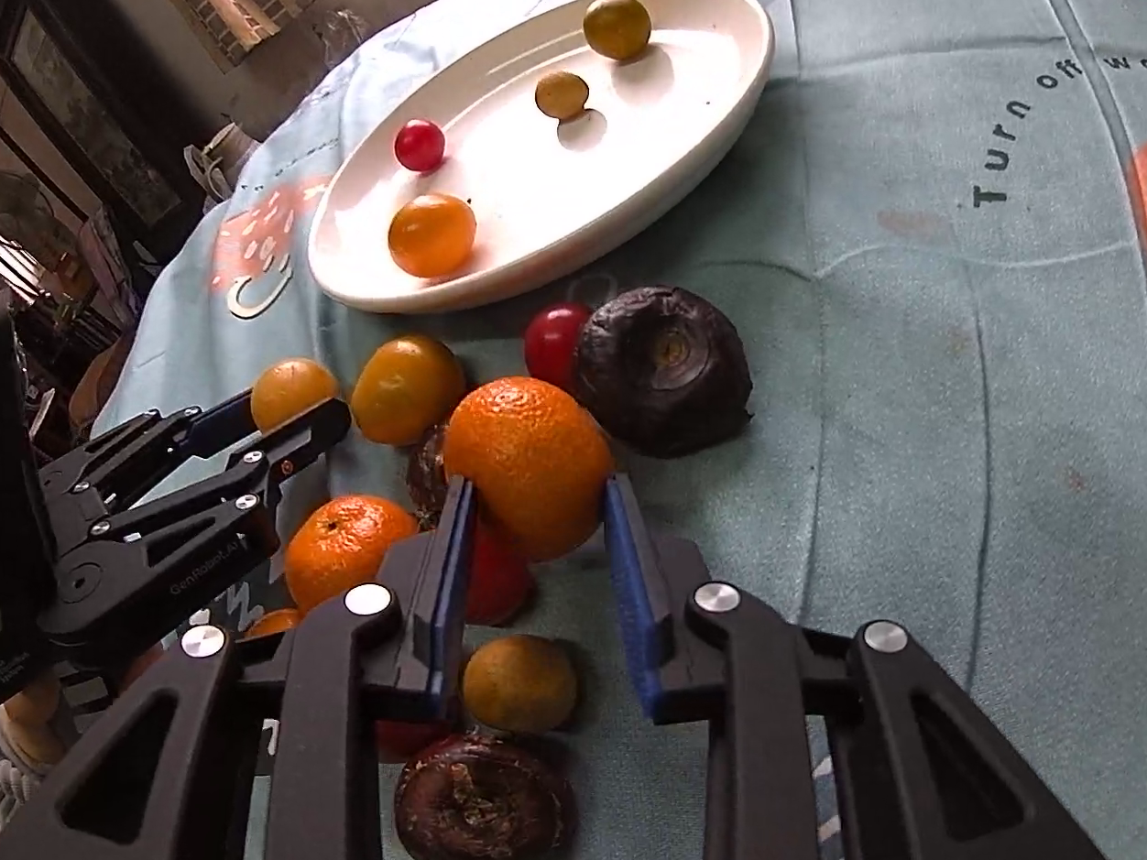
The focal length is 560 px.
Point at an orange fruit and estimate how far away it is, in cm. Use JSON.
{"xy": [534, 457], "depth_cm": 11.8}
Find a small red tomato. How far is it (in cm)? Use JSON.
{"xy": [550, 342], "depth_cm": 16.5}
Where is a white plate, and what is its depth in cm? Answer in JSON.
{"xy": [554, 192], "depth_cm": 24.2}
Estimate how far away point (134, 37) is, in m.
1.127
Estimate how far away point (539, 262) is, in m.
0.175
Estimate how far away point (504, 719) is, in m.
0.111
